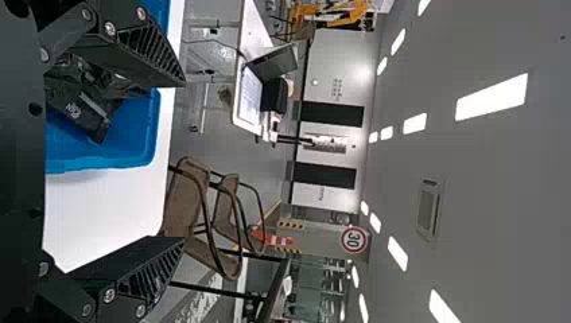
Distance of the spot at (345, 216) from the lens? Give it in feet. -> About 32.0 ft
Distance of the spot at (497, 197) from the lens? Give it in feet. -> About 8.7 ft
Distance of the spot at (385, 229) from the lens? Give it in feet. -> About 21.1 ft
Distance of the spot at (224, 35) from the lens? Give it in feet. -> About 9.6 ft
